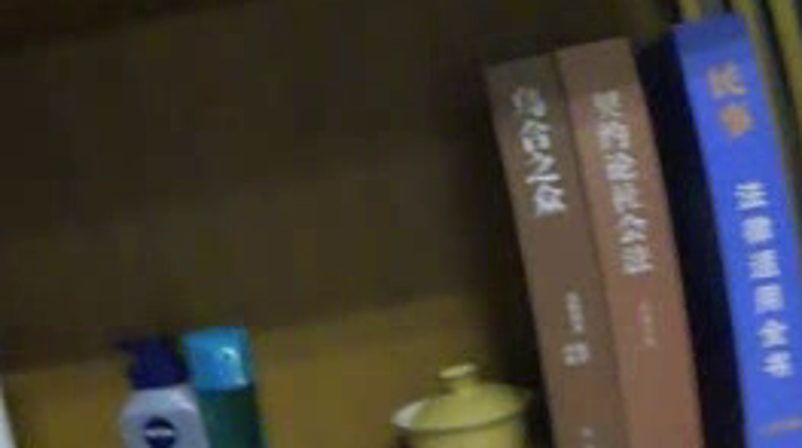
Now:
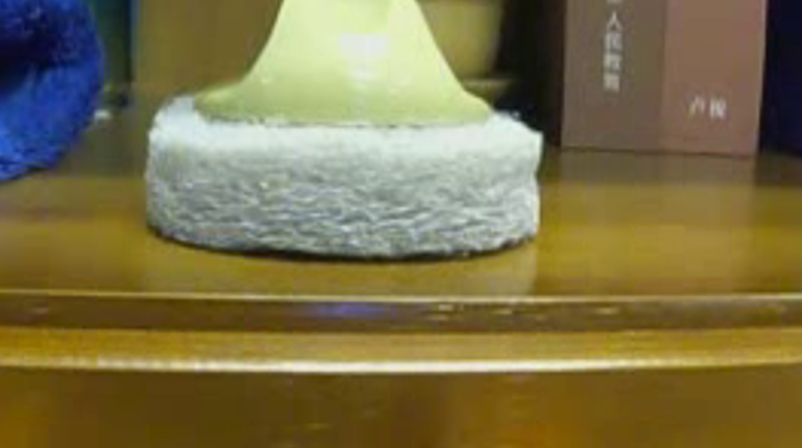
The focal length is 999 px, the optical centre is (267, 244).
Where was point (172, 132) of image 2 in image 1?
out of view
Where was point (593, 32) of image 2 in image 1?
out of view
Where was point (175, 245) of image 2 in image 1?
out of view
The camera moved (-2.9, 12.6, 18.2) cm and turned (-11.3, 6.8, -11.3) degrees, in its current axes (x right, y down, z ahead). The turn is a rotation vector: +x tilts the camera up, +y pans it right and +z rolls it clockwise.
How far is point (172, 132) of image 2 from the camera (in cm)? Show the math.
Same point in image 1: out of view, so can't triangulate
Depth ≈ 17.3 cm
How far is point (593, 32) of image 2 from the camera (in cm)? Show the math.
Same point in image 1: out of view, so can't triangulate
Depth ≈ 31.3 cm
